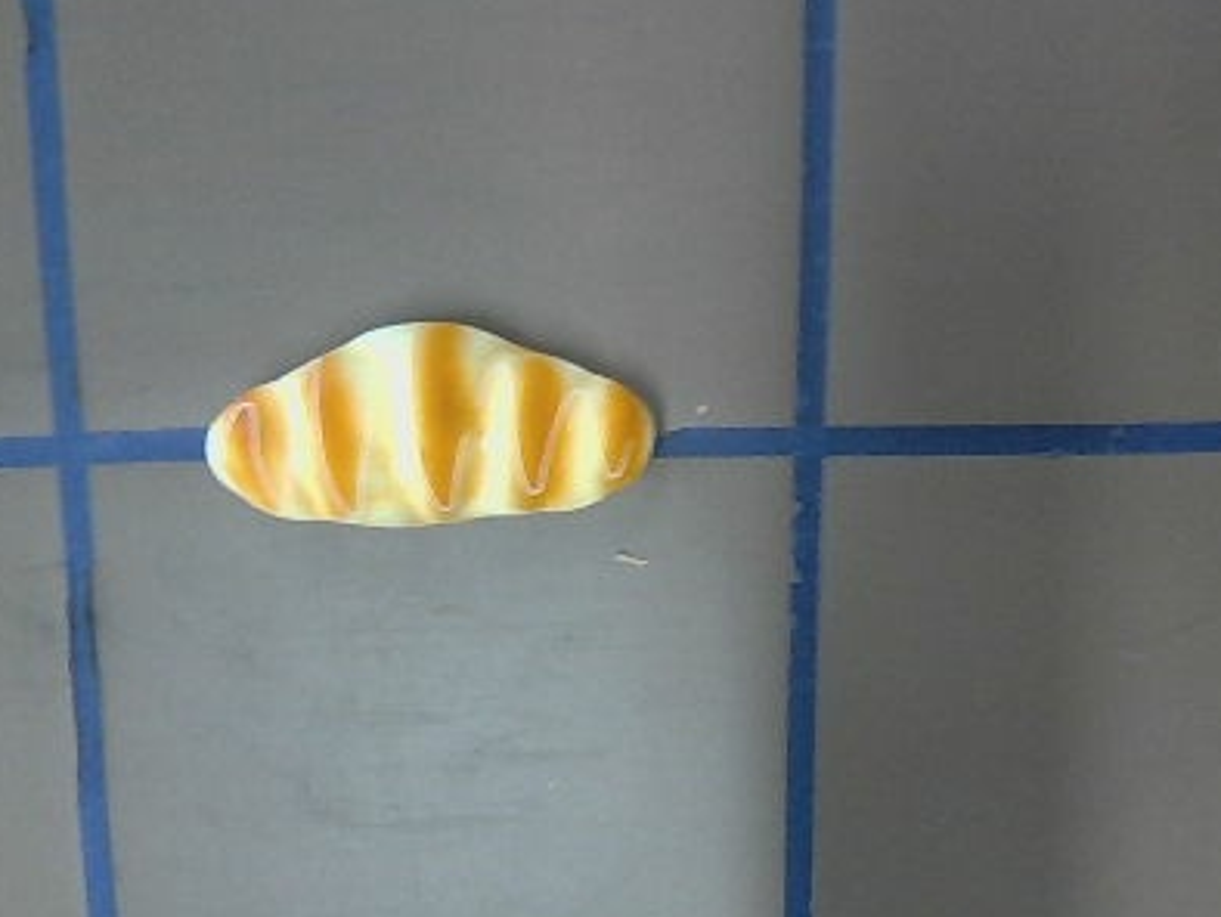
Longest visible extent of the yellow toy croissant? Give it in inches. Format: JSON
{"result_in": 5.2}
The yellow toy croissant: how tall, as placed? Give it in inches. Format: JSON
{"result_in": 1.2}
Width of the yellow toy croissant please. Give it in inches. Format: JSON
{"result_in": 2.3}
